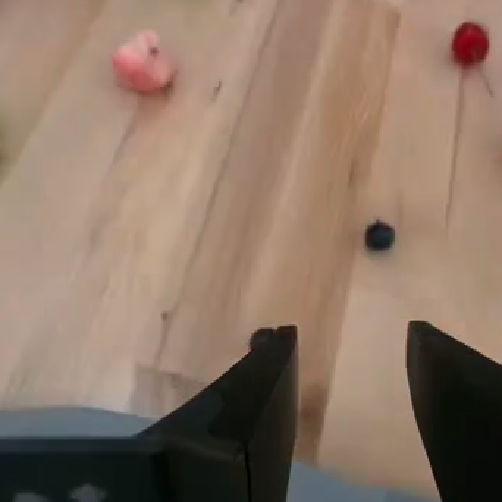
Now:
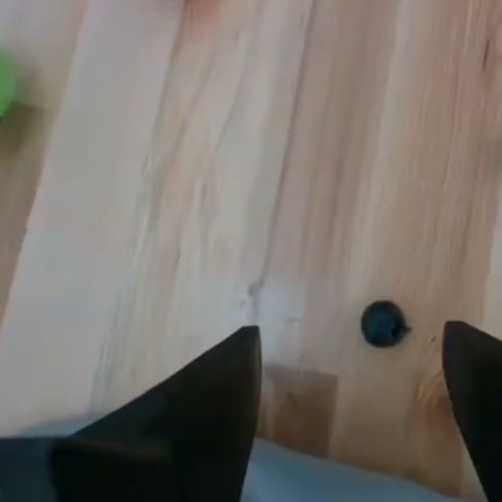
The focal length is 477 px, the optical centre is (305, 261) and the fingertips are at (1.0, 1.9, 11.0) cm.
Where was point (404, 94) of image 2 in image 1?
[295, 191]
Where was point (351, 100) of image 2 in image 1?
[257, 190]
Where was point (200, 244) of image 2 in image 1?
[126, 279]
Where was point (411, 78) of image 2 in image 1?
[301, 181]
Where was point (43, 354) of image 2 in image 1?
out of view
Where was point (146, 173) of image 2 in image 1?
[87, 221]
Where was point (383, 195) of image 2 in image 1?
[274, 256]
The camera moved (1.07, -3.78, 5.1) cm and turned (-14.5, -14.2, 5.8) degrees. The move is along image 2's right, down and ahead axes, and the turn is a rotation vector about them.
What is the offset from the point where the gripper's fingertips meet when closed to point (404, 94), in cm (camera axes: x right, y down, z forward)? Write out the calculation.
In image 1: (295, 191)
Lens distortion: small
Without the rotation = (295, 191) rotated by (14.5, 14.2, -5.8) degrees = (405, 51)
Shift in y = 51 - 94 = -43 px
Pixels from centre = 51 - 261 = -210 px
Depth = (focal length * move down - pixels from centre * move ahead) / shift = (477 * (-3.78) - (-210) * 5.1) / (-43) = (-1803.06 - (-1071)) / (-43) = -732.06 / (-43) = 17.0 cm
Right of the camera = (x - centre x) * depth / focal length = (404 - 305) * 17.0 / 477 = 3.5 cm
Down from the camera = (y - centre y) * depth / focal length = (94 - 261) * 17.0 / 477 = -6.0 cm
From the fingertips = (right, down, depth) - fingertips = (3.5, -6.0, 17.0) - (1.0, 1.9, 11.0) = (2.5, -7.9, 6.0) cm
Would closing now pinch that exact spot? no
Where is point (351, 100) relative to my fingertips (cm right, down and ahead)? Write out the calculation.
In image 1: (257, 190)
Lens distortion: small
Without the rotation = (257, 190) rotated by (14.5, 14.2, -5.8) degrees = (363, 57)
Shift in y = 57 - 100 = -43 px
Pixels from centre = 57 - 261 = -204 px
Depth = (focal length * move down - pixels from centre * move ahead) / shift = (477 * (-3.78) - (-204) * 5.1) / (-43) = (-1803.06 - (-1040.4)) / (-43) = -762.66 / (-43) = 17.7 cm
Right of the camera = (x - centre x) * depth / focal length = (351 - 305) * 17.7 / 477 = 1.7 cm
Down from the camera = (y - centre y) * depth / focal length = (100 - 261) * 17.7 / 477 = -6.0 cm
From the fingertips = (right, down, depth) - fingertips = (1.7, -6.0, 17.7) - (1.0, 1.9, 11.0) = (0.7, -7.9, 6.7) cm
Would closing now pinch that exact spot? no
